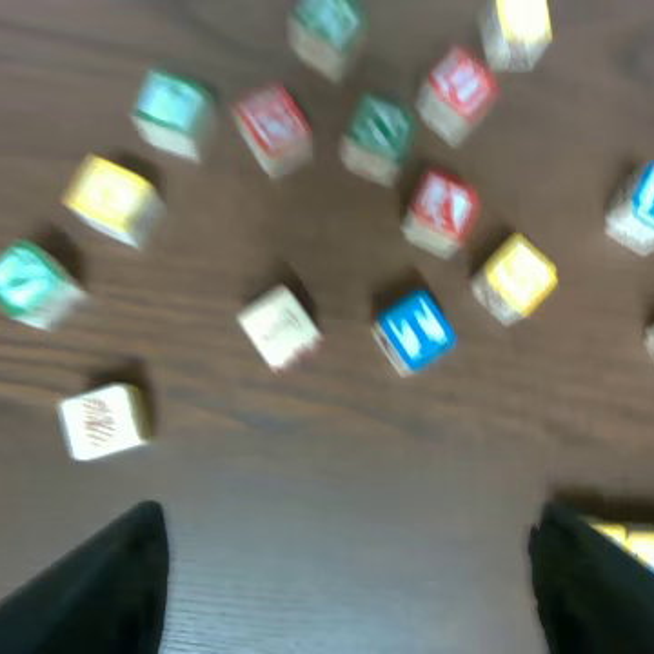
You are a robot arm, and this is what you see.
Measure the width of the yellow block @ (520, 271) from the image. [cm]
4
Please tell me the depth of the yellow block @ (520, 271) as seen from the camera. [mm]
315
